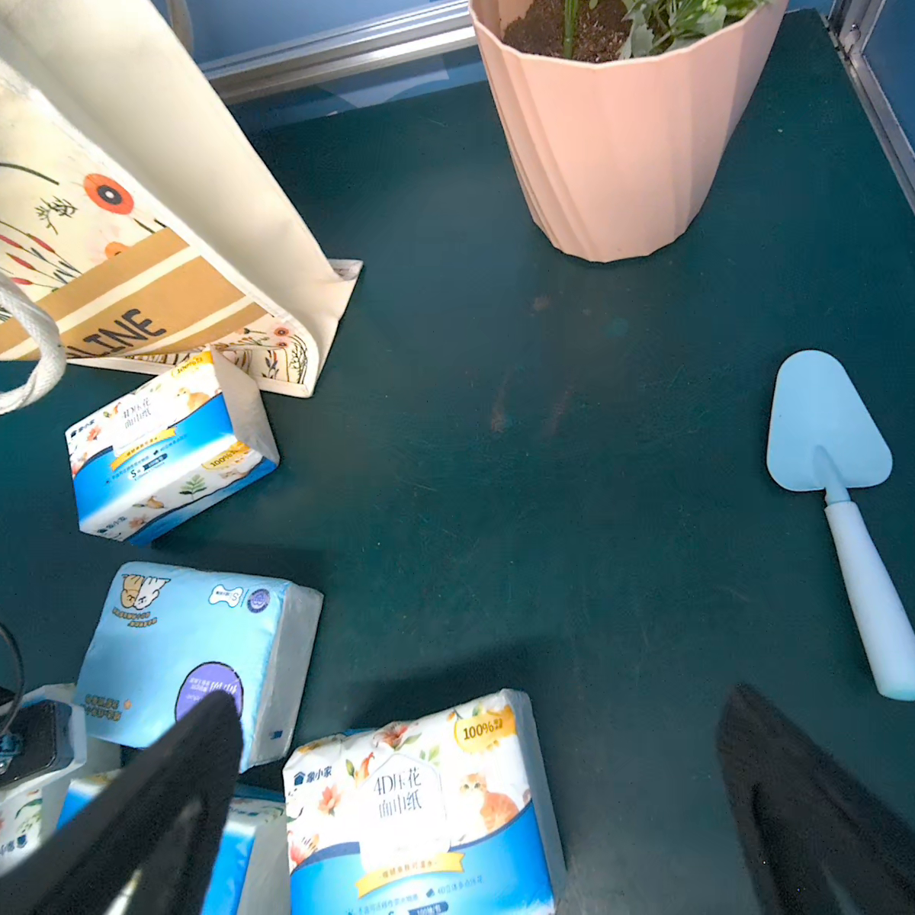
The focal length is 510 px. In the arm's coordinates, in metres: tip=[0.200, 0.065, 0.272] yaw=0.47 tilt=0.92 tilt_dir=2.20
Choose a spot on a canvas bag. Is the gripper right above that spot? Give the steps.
Canvas bag: at (69, 183)
Spot straight below the gripper: (554, 703)
Error right in the image: about -0.250 m
Error up in the image: about 0.249 m
Image right, in the arm's axes = (cos(yaw), sin(yaw)) = (cos(0.47), sin(0.47)) = (0.892, 0.453)
Image up, in the arm's axes = (-sin(yaw), cos(yaw)) = (-0.453, 0.892)
Move = error right * image right + error up * image up = -0.250 * (0.892, 0.453) + 0.249 * (-0.453, 0.892) = (-0.336, 0.109) m
New position = tip + move = (0.200, 0.065) + (-0.336, 0.109) = (-0.136, 0.174) m
Length of the move = sqrt((-0.336)^2 + 0.109^2) = 0.353 m
Lined up (within 0.02 m)? 0.353 >= 0.02, so no
